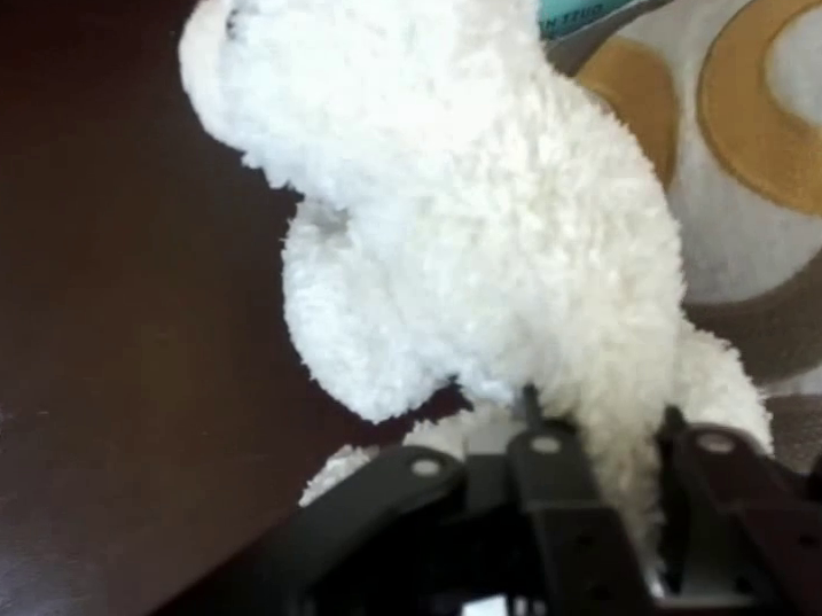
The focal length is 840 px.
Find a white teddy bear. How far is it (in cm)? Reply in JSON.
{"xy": [472, 213], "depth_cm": 14.9}
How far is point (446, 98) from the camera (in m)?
0.15
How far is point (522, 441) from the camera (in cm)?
13.0
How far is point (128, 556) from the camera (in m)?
0.29
